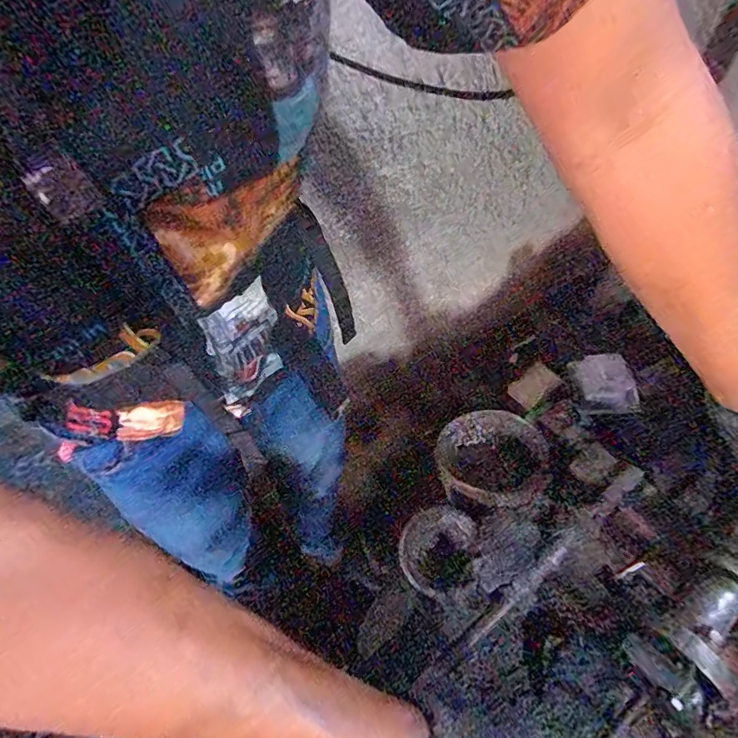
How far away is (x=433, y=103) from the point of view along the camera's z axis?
0.81 m

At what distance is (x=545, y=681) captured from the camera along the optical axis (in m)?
0.47

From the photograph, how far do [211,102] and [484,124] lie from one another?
0.83 m

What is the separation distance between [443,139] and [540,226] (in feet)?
1.59

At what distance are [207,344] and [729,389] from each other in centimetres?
39.6

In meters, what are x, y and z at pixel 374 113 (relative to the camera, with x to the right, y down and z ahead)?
(0.009, -0.413, 0.767)

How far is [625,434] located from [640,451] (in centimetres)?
2.6

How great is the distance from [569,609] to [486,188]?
0.84m

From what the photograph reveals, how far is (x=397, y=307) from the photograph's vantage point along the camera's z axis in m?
1.13

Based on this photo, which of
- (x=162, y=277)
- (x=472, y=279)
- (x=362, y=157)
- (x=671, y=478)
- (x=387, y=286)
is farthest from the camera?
(x=472, y=279)

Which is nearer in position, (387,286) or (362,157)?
(362,157)

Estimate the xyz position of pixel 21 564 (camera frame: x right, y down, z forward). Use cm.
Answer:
(-14.9, 8.4, 20.3)

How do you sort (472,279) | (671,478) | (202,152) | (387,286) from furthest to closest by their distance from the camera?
1. (472,279)
2. (387,286)
3. (671,478)
4. (202,152)

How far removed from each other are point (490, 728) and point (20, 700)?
42.7 cm

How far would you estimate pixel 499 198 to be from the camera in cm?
107.7

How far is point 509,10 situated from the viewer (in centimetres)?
21.2

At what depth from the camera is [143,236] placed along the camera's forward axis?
227mm

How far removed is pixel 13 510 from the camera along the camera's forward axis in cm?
21.3

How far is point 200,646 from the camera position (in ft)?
0.72

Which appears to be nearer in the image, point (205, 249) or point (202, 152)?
point (202, 152)

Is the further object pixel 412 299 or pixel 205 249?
pixel 412 299

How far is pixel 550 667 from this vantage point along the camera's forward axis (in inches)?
18.59

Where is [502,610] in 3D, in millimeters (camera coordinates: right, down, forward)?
(135, 243, 478)
